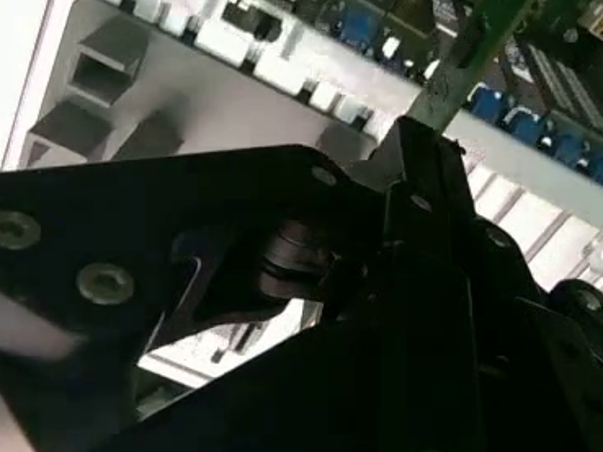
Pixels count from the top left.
> Is the spot at pixel x=486, y=46 further away from the camera than the spot at pixel x=334, y=7? Reply YES or NO.
NO
> Judge whether the spot at pixel x=558, y=131 lies more than 100 mm away from the camera. Reply YES or NO.
YES
> Tell me the distance from the viewpoint to the spot at pixel x=105, y=328.
Depth: 73 mm.
> What's the distance to the spot at pixel x=116, y=428 from the camera position?
74 mm or so.
> How far does the spot at pixel x=178, y=51 lie from the point of view of this shot?
Around 404 mm.
> distance from the spot at pixel x=442, y=281 to the spot at pixel x=486, y=46?
I get 89 mm.
> What is the Euclidean distance between the spot at pixel x=334, y=7 and the spot at pixel x=116, y=428?
Close to 212 mm.
> The spot at pixel x=442, y=281 is how far from the camera?
About 95 mm.
